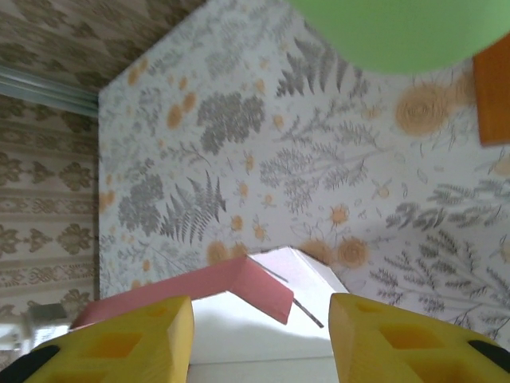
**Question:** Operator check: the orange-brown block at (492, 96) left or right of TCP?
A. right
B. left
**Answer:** A.

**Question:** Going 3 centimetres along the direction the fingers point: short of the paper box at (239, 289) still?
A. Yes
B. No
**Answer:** A.

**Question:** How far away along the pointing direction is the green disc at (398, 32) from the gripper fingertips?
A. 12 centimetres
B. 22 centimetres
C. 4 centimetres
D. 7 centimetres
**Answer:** C.

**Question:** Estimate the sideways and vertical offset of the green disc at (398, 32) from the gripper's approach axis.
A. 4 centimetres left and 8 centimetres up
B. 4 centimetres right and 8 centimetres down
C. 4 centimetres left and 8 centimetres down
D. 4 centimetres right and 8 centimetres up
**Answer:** D.

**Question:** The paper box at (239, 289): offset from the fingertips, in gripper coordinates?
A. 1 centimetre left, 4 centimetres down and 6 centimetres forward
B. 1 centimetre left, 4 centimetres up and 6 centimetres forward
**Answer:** A.

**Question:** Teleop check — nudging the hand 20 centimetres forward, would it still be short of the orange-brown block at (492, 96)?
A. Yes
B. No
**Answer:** B.

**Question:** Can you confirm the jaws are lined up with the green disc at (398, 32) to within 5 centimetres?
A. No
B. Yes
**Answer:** A.

